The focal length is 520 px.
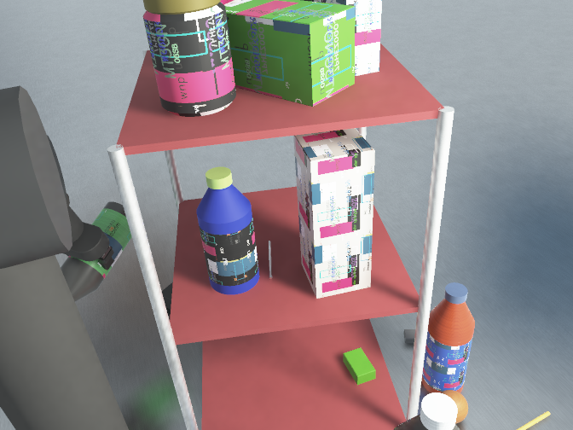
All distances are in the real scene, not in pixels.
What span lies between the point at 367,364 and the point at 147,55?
57.4cm

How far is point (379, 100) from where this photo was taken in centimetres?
51.9

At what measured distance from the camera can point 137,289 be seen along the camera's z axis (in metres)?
1.082

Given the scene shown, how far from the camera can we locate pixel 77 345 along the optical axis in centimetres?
33.9

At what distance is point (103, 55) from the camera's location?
2.527m

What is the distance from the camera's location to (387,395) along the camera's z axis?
0.825 m

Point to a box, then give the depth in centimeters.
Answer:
(292, 48), 49.7 centimeters

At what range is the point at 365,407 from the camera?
80.9 centimetres

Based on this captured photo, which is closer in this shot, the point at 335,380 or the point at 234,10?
the point at 234,10

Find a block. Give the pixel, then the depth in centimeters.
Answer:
[359,366], 84.8 centimeters

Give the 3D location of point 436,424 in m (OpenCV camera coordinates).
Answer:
(0.128, 0.178, 0.448)

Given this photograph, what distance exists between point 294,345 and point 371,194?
42.7 cm

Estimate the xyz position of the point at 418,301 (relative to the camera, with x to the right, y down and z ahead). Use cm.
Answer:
(15.9, 10.5, 63.8)

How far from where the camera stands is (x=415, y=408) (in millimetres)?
730

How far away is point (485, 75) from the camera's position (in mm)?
1951

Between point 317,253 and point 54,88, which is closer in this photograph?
point 317,253

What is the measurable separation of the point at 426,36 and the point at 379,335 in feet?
6.084

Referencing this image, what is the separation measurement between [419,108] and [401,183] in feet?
2.891

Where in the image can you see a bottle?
[448,341]

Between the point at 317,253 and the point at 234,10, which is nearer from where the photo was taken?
the point at 234,10
